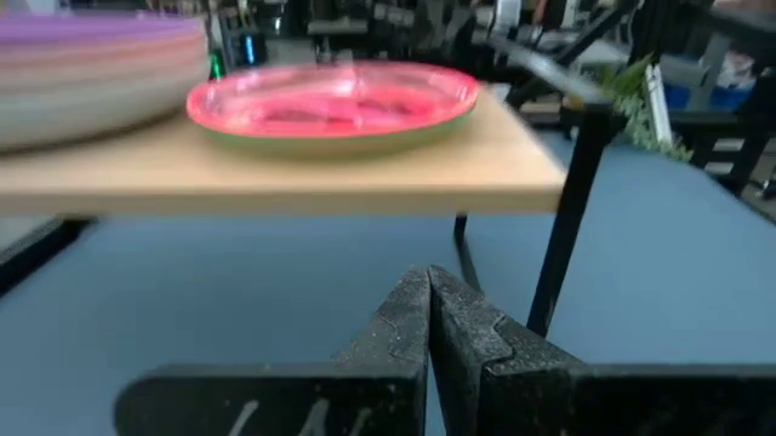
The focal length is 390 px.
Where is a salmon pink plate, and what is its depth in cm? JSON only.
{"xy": [361, 107], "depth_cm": 23.3}
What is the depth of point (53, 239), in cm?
37.0
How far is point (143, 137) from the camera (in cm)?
20.0
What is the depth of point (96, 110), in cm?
18.3
